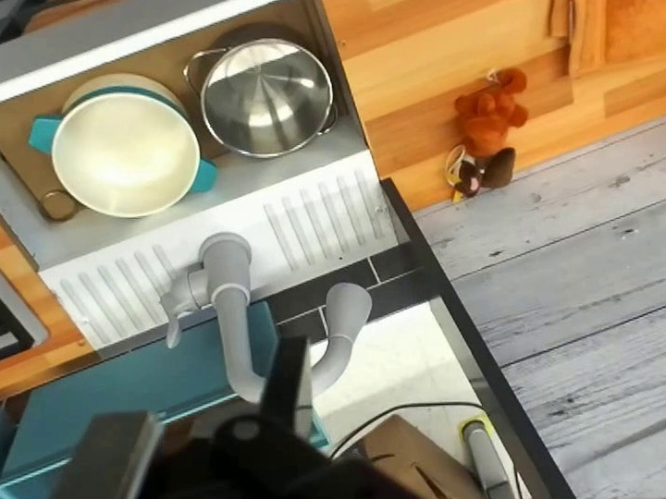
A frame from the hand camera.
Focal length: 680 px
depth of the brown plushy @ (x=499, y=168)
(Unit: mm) 643
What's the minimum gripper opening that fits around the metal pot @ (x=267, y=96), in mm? 124
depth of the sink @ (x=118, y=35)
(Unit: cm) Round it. 56
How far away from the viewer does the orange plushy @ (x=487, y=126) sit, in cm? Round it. 62
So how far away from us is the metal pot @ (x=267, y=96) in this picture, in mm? 640
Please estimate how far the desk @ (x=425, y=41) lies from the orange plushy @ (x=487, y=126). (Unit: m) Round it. 0.09
